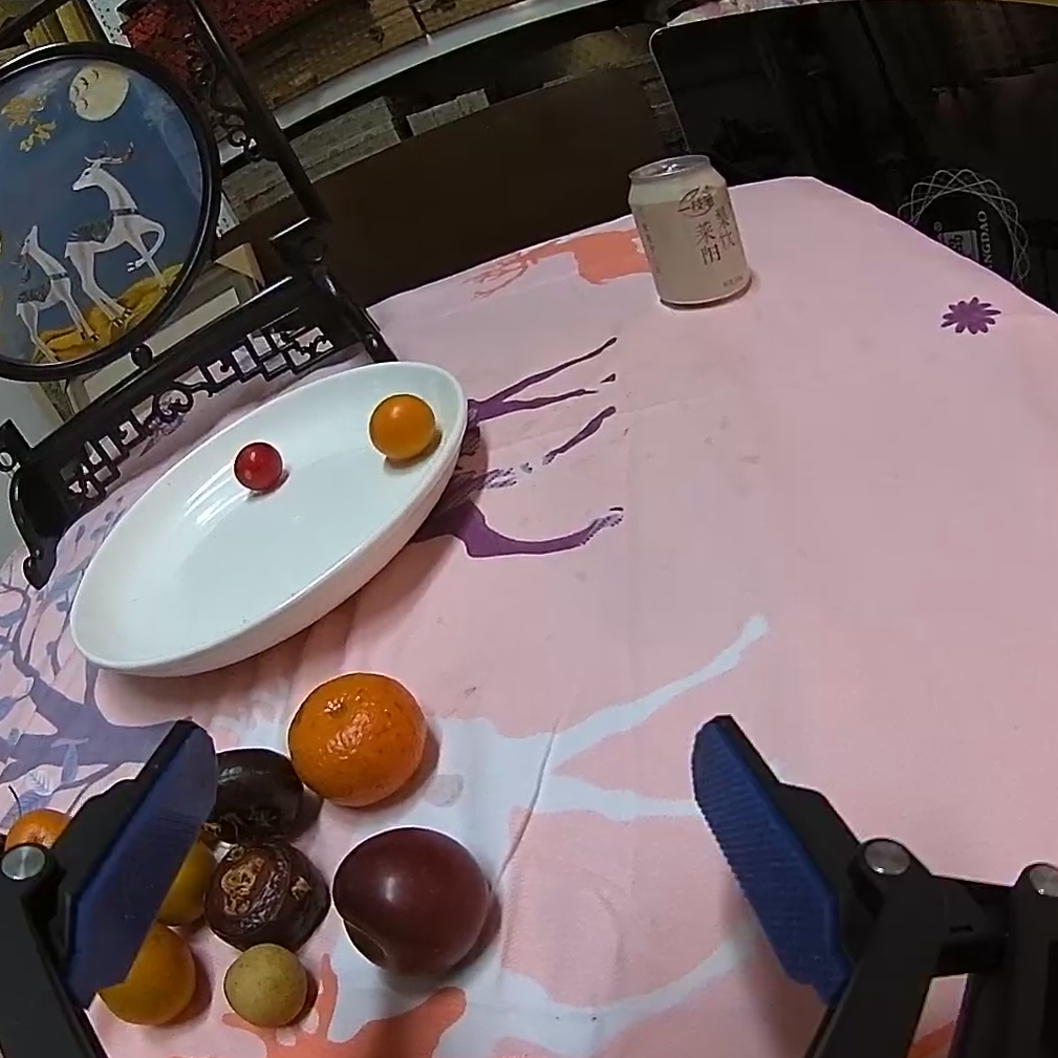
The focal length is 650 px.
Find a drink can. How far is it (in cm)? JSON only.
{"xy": [689, 231], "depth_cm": 33.3}
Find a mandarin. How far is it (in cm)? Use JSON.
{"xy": [359, 737], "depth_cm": 18.7}
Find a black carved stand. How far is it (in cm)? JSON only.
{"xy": [65, 213], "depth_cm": 41.7}
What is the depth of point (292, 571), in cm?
31.6
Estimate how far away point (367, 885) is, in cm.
14.0
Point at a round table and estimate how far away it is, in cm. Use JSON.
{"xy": [941, 601], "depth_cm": 15.8}
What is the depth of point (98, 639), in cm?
30.3
